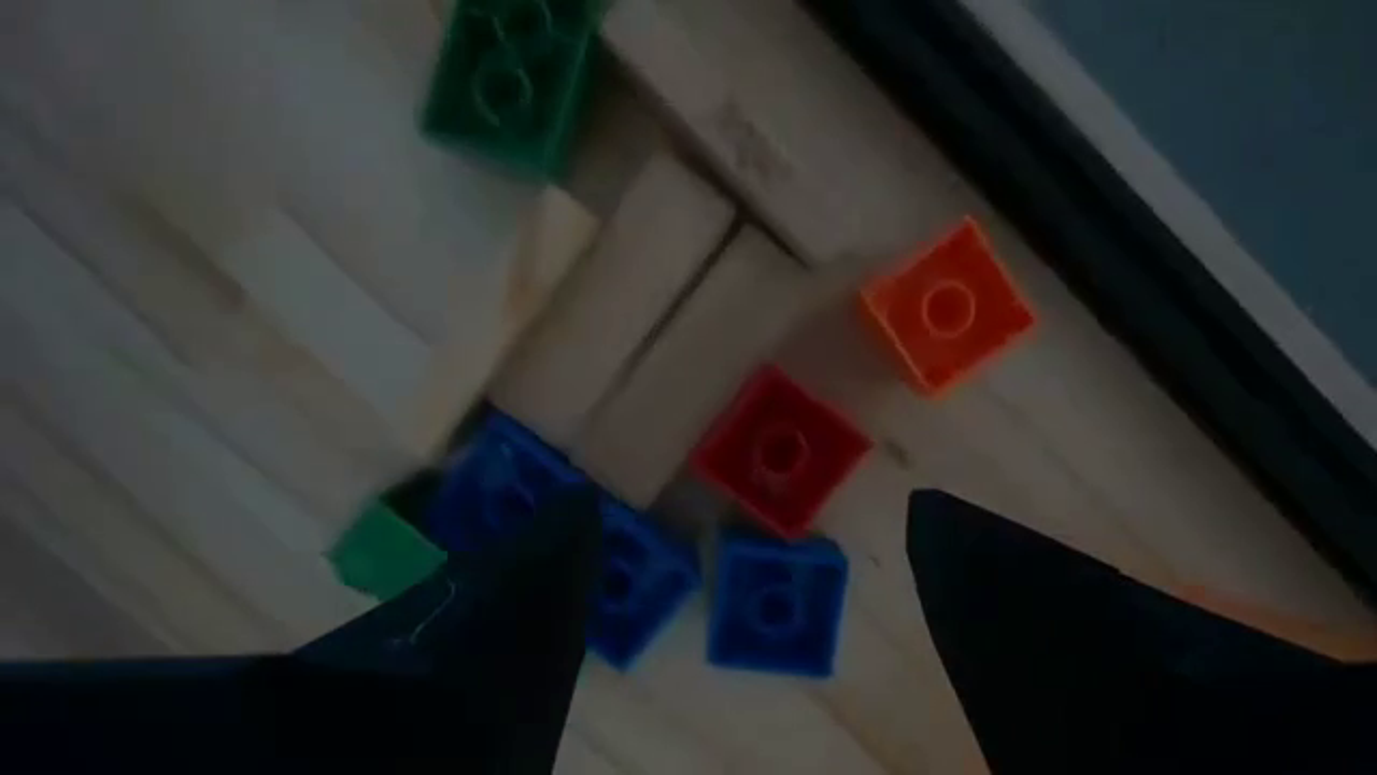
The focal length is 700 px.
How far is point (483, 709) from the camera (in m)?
0.06
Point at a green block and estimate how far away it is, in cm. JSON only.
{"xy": [513, 78], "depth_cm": 16.0}
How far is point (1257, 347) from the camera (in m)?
0.17
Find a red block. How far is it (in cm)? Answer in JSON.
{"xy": [779, 448], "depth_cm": 17.1}
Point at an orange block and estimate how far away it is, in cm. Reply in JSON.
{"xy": [941, 306], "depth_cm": 16.8}
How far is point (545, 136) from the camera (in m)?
0.16
